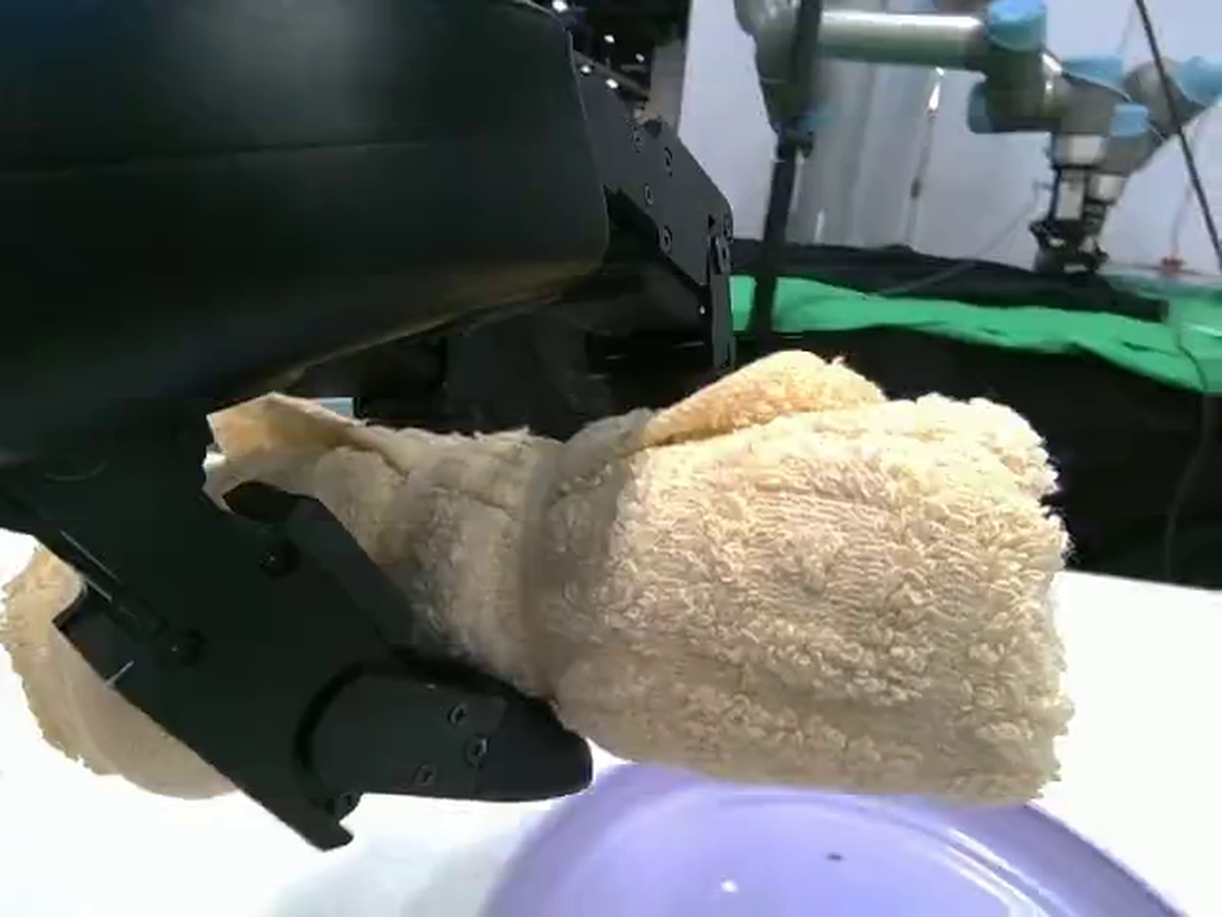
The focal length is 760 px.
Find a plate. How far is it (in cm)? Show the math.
Location: (841, 872)
Edge pixels: (522, 840), (1089, 840)
Apparent size = 1089 - 522 = 567 px
Physical size ≈ 17.5 cm
Depth = focal length × physical size / apparent size = 760 × 17.5 / 567 = 23.5 cm
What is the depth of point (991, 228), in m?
1.393
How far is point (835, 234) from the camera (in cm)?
151.8
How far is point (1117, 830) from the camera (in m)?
0.260
